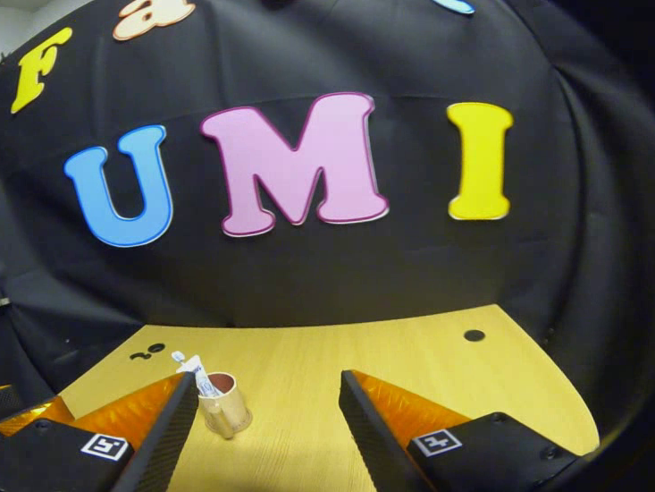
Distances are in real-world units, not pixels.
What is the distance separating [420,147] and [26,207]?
1047 millimetres

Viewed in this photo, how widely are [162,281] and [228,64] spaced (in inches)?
24.54

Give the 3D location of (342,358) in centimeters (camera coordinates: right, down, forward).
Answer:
(4.4, 27.8, 59.3)

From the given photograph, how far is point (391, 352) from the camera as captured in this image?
1.951ft

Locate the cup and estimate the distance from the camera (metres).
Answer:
[225,411], 0.361 metres

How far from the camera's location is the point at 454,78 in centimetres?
48.7

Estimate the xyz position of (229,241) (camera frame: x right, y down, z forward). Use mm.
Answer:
(-213, -10, 599)

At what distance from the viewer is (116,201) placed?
1.721ft

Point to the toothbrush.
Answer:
(180, 359)

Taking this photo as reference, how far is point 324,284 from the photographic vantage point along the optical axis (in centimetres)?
65.6

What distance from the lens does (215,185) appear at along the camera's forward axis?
0.543 m

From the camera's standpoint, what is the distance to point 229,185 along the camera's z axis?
54.3 centimetres

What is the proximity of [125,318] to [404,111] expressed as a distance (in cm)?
100.8

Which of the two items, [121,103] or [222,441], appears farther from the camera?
[121,103]

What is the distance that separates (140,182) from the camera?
51.4 cm

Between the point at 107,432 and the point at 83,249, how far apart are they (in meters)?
0.765

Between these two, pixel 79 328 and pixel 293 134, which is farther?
pixel 79 328

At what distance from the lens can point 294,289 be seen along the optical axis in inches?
26.21
